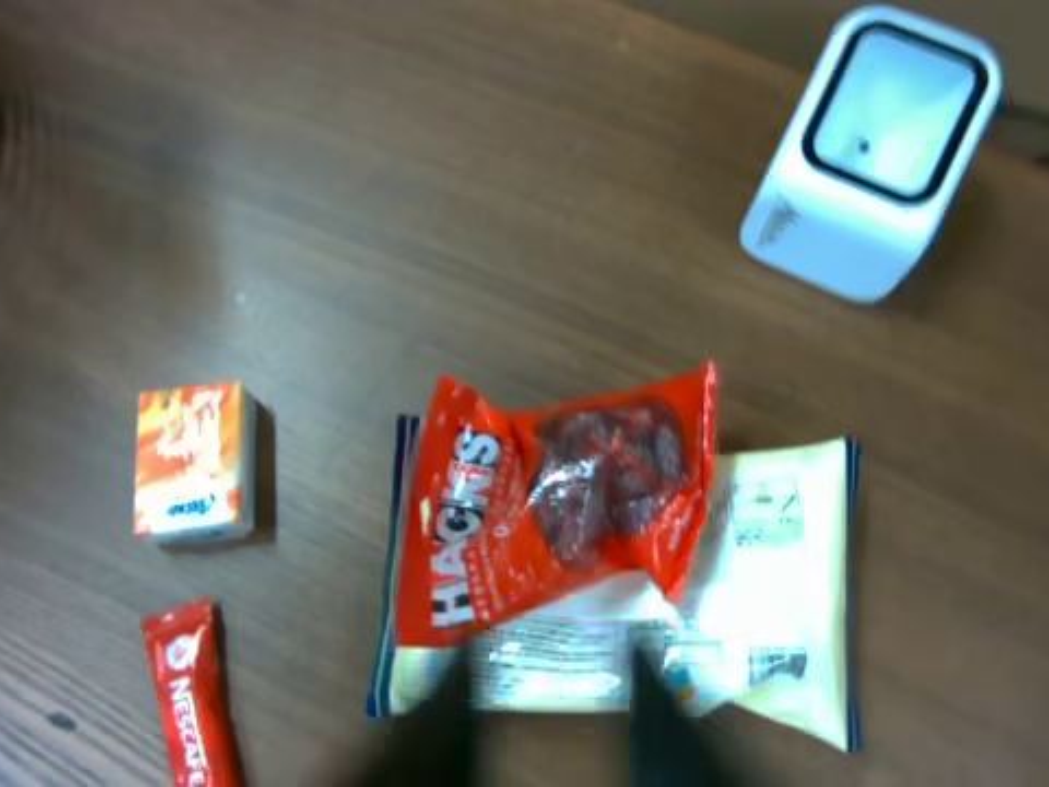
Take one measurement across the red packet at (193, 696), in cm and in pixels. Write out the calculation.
Real span ≈ 2.9 cm
Endpoints: (158, 702), (223, 692)
Span in the image = √((223 - 158)² + (702 - 692)²) = 66 px
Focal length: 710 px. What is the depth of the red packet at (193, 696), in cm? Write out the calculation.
Distance from the camera = focal length × real span / span in the image = 710 × 2.9 / 66 = 31.2 cm
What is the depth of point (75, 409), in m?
0.38
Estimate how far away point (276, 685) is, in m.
0.34
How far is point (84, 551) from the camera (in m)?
0.35
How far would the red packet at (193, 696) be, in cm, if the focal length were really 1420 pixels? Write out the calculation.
Distance from the camera = focal length × real span / span in the image = 1420 × 2.9 / 66 = 62.4 cm
